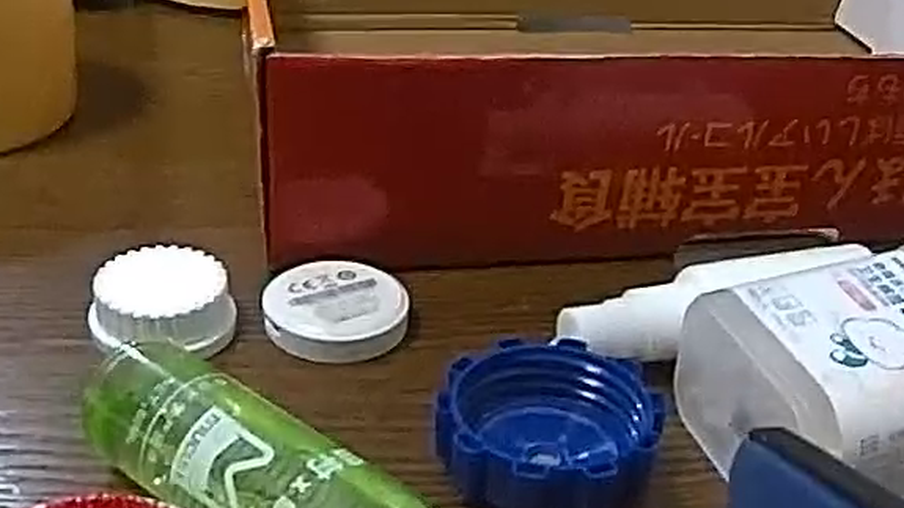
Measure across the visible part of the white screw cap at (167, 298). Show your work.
Physical size ≈ 3.9 cm
Opposite edges: (91, 293), (232, 303)
Apparent size = sqrt((232 - 91)^2 + (303 - 293)^2) = 141 px
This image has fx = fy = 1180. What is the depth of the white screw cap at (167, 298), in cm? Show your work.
Distance = focal length * physical size / apparent size = 1180 * 3.9 / 141 = 32.6 cm
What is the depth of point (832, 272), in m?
0.281
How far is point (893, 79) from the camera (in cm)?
35.1
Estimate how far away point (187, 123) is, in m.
0.465
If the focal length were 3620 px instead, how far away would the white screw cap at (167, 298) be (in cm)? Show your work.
Distance = focal length * physical size / apparent size = 3620 * 3.9 / 141 = 100.1 cm
